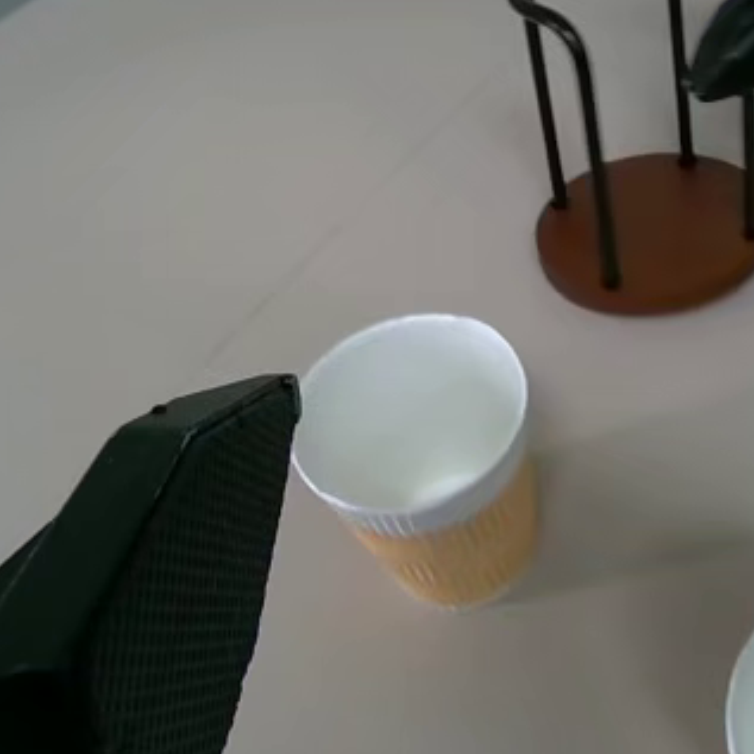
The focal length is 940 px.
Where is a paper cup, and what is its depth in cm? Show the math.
Pixel: (410, 436)
Edges: (402, 319), (424, 598)
Apparent size = √((424 − 402)² + (598 − 319)²) = 280 px
Physical size ≈ 9.3 cm
Depth = focal length × physical size ÷ apparent size = 940 × 9.3 ÷ 280 = 31.2 cm
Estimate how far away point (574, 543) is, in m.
0.340
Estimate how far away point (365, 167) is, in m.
0.506
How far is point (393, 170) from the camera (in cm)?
49.9
